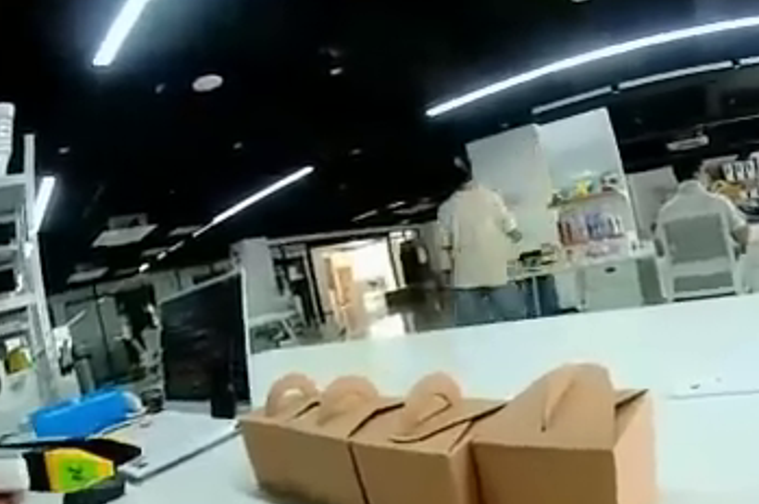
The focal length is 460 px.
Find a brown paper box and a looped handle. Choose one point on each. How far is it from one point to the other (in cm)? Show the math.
Brown paper box: at (296, 444), depth ≈ 39.0 cm
Looped handle: at (436, 394), depth ≈ 34.0 cm
Difference across the image ≈ 13.7 cm
Depth difference = 39.0 − 34.0 = 5.0 cm
Straight-line distance = √(difference across the image² + depth difference²) = √(13.7² + 5.0²) = 14.6 cm
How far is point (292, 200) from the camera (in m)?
4.998
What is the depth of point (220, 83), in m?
2.827
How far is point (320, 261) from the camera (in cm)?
487.8
